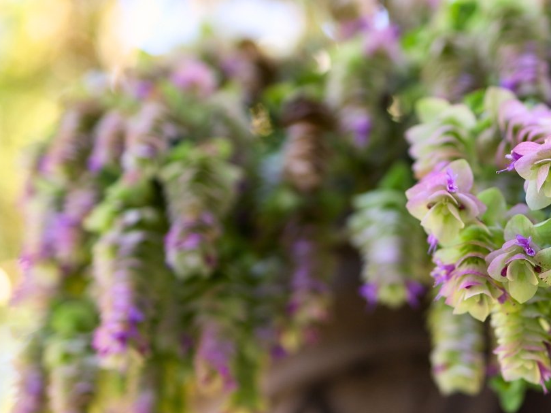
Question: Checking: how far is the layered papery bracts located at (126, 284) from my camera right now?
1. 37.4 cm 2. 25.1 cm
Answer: 1.

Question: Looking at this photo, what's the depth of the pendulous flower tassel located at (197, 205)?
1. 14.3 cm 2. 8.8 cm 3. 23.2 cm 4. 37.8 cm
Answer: 4.

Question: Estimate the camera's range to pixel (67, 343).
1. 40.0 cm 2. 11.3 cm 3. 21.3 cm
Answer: 1.

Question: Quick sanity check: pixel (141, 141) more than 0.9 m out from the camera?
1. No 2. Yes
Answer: 1.

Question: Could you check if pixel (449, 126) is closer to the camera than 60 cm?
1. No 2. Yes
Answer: 2.

